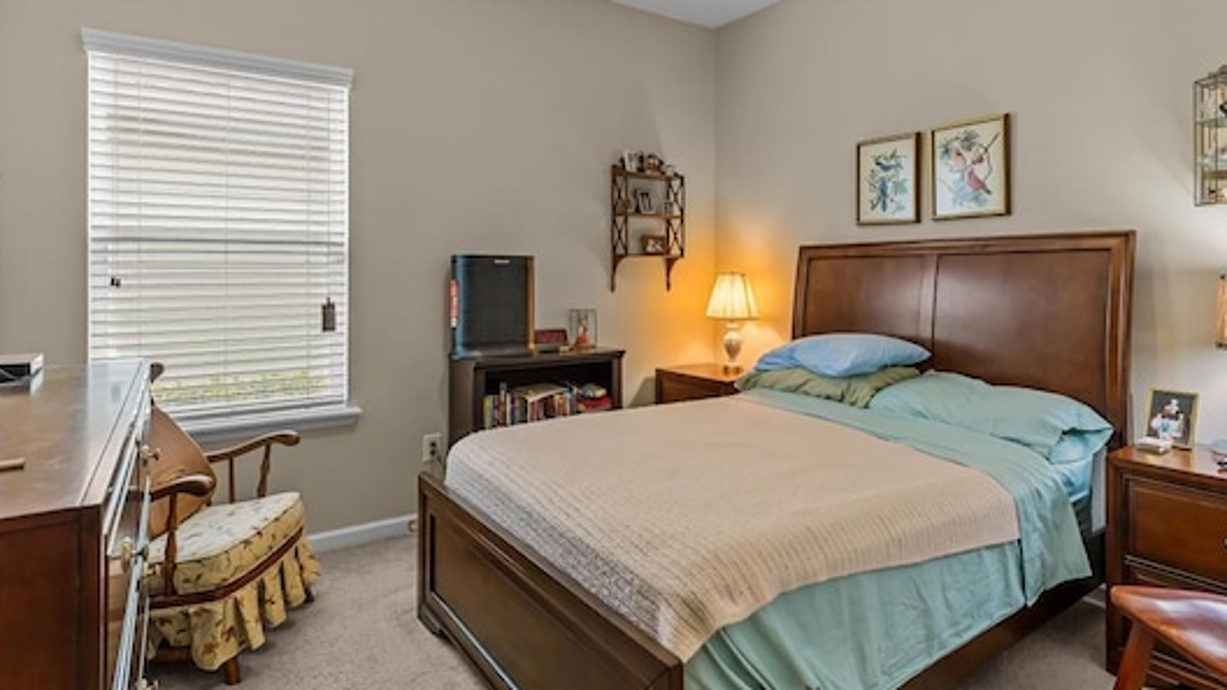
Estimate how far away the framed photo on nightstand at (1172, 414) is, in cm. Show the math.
Edges: (1182, 391), (1175, 446)
True span ≈ 18.9 cm
Span in pixels = √((1182 - 1175)² + (446 - 391)²) = 55 px
Focal length ≈ 690 px
Distance = focal length · true span / span in pixels = 690 · 18.9 / 55 = 237.1 cm
